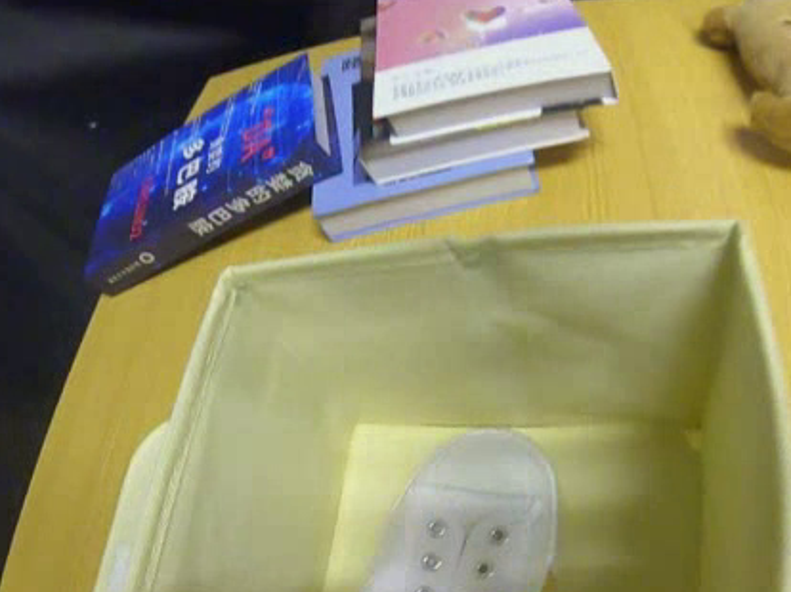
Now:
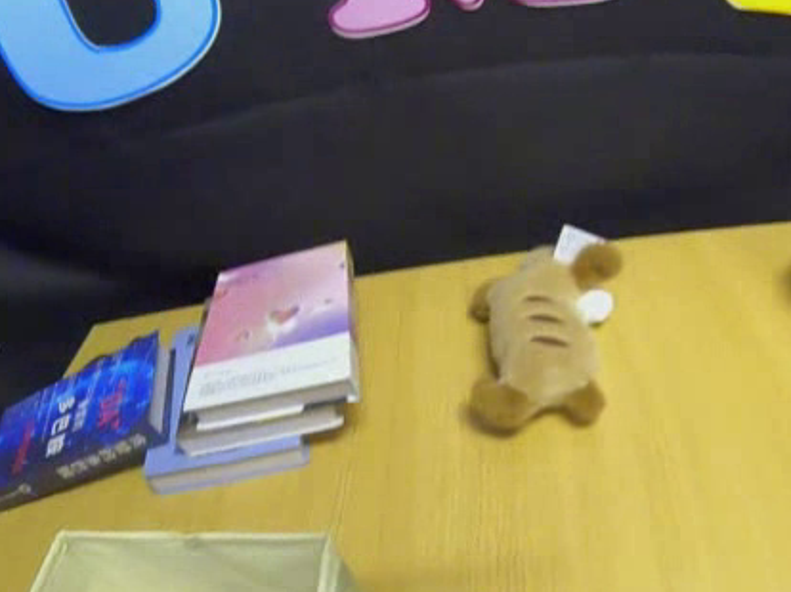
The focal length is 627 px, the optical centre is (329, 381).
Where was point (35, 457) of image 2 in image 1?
[158, 214]
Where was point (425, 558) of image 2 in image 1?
hidden
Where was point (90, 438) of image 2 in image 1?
[234, 177]
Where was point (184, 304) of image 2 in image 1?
[326, 41]
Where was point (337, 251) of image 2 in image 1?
out of view
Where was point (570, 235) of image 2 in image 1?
out of view
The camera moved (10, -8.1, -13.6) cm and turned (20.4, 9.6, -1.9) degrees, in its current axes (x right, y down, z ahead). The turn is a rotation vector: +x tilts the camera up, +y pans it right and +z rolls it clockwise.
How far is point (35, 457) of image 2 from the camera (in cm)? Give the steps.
Same point in image 1: (158, 214)
Lens distortion: too large to triangulate
Depth ~ 63.8 cm
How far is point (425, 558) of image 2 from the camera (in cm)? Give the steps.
Same point in image 1: hidden, so can't triangulate
Depth ~ 46.9 cm
